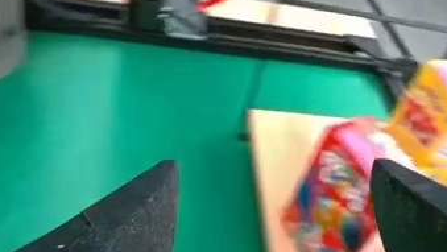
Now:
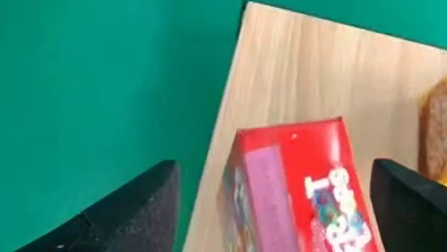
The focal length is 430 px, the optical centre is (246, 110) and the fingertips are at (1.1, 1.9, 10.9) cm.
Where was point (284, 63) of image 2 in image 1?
[286, 147]
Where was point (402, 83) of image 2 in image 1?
[365, 137]
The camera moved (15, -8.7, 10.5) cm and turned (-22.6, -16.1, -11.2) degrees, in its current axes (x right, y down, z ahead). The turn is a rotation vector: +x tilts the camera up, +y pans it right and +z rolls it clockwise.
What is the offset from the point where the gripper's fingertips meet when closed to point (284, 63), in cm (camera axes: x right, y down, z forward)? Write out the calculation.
Match in image 1: (286, 147)
Lens distortion: small
Without the rotation = (286, 147) rotated by (22.6, 16.1, 11.2) degrees = (429, -9)
Disparity in x = 429 - 284 = 145 px
Pixels from centre = 429 - 246 = 183 px
Depth = (focal length * move right - pixels from centre * move ahead) / disparity = (430 * 15 - 183 * 10.5) / 145 = (6450 - 1921.5) / 145 = 4528.5 / 145 = 31.2 cm
Right of the camera = (x - centre x) * depth / focal length = (284 - 246) * 31.2 / 430 = 2.8 cm
Down from the camera = (y - centre y) * depth / focal length = (63 - 110) * 31.2 / 430 = -3.4 cm
Offset = (right, down, depth) - fingertips = (2.8, -3.4, 31.2) - (1.1, 1.9, 10.9) = (1.7, -5.3, 20.3) cm
If I closed now, would that point be between the fingertips? no
